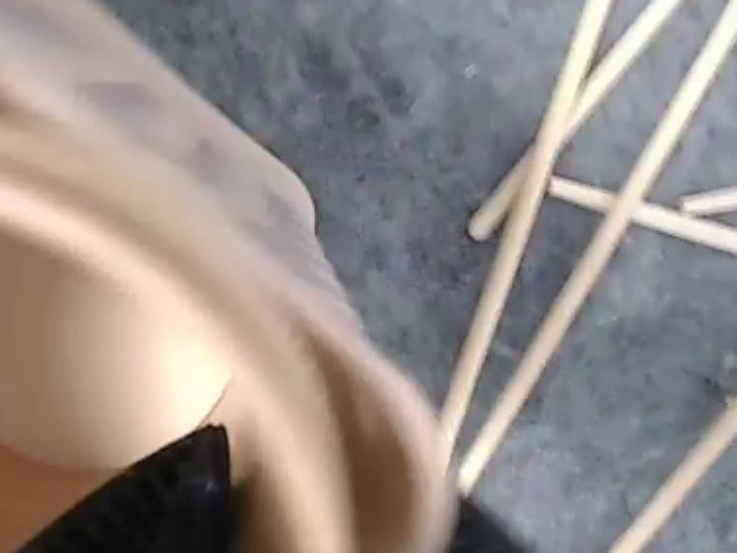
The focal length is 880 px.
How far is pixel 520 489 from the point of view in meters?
0.254

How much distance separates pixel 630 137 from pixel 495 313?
58 mm

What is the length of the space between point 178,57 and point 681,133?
5.19 inches

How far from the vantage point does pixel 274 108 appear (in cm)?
22.6

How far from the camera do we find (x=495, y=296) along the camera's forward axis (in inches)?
9.56

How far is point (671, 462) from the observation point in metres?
0.258

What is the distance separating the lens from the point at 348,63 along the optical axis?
0.227 meters

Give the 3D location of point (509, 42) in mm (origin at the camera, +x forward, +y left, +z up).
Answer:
(231, -35, 59)

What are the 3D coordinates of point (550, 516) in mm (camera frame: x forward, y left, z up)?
(256, -53, -70)

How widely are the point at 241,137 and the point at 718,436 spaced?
159 millimetres

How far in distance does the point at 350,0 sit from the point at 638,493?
0.521 feet

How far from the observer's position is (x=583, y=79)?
23.5 centimetres

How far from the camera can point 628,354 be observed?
25.0 cm

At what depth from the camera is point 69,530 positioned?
103mm

